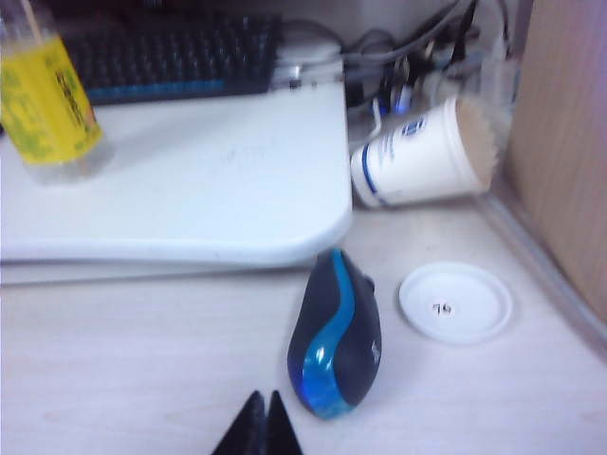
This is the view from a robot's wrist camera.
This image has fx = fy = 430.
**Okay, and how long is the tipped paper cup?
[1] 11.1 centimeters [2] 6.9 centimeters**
1

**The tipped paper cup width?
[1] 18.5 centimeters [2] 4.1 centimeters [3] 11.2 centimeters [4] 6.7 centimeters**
4

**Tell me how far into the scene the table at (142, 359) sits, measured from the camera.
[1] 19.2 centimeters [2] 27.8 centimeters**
2

